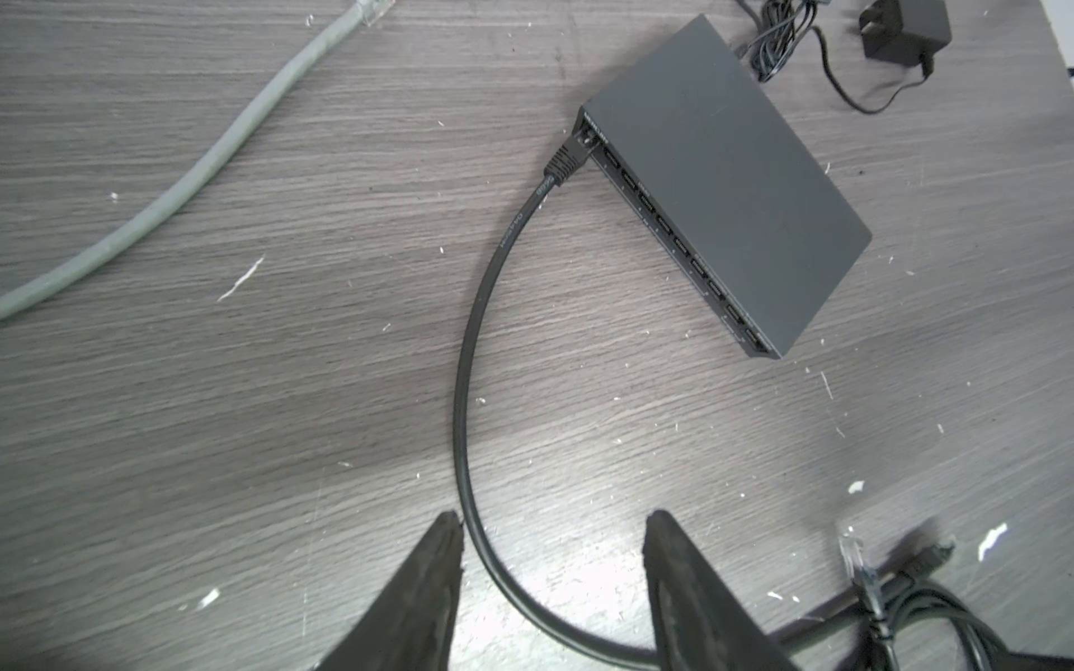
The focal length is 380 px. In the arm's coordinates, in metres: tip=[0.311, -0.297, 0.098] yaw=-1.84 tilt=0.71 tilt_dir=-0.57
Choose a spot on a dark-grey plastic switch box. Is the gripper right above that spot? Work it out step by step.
Dark-grey plastic switch box: pixel (706, 161)
Spot straight below the gripper: (499, 476)
Error right in the picture ≈ 0.102 m
Error up in the picture ≈ 0.149 m
Picture right, in the arm's axes = (cos(yaw), sin(yaw)) = (cos(-1.84), sin(-1.84)) = (-0.266, -0.964)
Picture up, in the arm's axes = (-sin(yaw), cos(yaw)) = (0.964, -0.266)
Move = error right × picture right + error up × picture up = 0.102 × (-0.266, -0.964) + 0.149 × (0.964, -0.266) = (0.117, -0.138) m
New position = tip + move = (0.311, -0.297) + (0.117, -0.138) = (0.428, -0.435) m
Length of the move = √(0.117² + (-0.138)²) = 0.181 m
Lined up (within 0.02 m)? 0.181 ≥ 0.02, so no
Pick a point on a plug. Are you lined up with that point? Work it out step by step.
Plug: pixel (904, 26)
Spot straight below the gripper: (499, 476)
Error right in the picture ≈ 0.270 m
Error up in the picture ≈ 0.272 m
Picture right, in the arm's axes = (cos(yaw), sin(yaw)) = (cos(-1.84), sin(-1.84)) = (-0.266, -0.964)
Picture up, in the arm's axes = (-sin(yaw), cos(yaw)) = (0.964, -0.266)
Move = error right × picture right + error up × picture up = 0.270 × (-0.266, -0.964) + 0.272 × (0.964, -0.266) = (0.190, -0.333) m
New position = tip + move = (0.311, -0.297) + (0.190, -0.333) = (0.501, -0.630) m
Length of the move = √(0.190² + (-0.333)²) = 0.383 m
Lined up (within 0.02 m)? 0.383 ≥ 0.02, so no
